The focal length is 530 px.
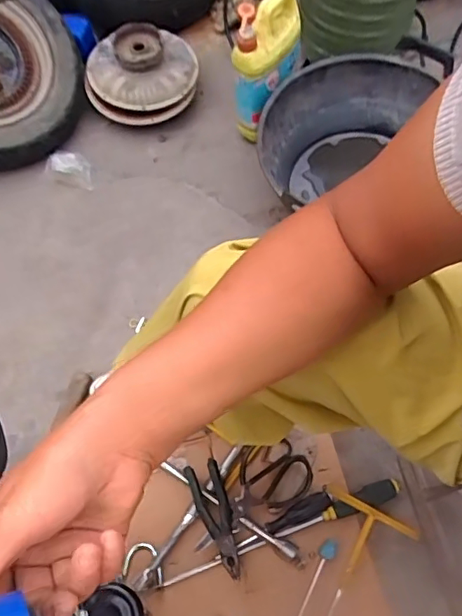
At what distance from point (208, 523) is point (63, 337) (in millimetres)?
433

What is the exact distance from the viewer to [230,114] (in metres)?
1.188

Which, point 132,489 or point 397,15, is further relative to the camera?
point 397,15

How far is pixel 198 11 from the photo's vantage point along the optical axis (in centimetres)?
134.8

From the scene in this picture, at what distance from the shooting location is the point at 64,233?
108.3 centimetres

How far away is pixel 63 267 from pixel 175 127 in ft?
1.184

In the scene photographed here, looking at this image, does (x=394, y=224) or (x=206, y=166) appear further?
(x=206, y=166)

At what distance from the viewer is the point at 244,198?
1081 mm

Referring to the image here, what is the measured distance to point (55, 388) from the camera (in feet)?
3.167

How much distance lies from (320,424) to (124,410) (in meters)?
0.287

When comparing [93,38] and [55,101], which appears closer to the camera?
[55,101]

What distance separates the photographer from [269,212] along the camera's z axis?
107.0 centimetres

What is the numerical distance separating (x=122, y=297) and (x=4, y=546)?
770 mm

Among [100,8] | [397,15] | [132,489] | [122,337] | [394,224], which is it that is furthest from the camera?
[100,8]

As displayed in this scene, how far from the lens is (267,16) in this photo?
100.5cm

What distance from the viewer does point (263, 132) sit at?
3.379 feet

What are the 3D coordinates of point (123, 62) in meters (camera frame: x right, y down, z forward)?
(-0.197, -0.433, 1.157)

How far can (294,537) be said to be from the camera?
768mm

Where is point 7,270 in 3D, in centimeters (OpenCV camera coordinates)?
(-41.0, -4.9, 106.1)

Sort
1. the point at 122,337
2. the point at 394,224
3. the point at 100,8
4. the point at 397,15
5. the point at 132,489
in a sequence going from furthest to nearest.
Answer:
the point at 100,8, the point at 397,15, the point at 122,337, the point at 394,224, the point at 132,489

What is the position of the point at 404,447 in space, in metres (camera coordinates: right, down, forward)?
(0.168, 0.139, 0.489)

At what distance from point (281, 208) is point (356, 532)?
0.615 meters

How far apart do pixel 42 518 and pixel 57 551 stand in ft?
0.130
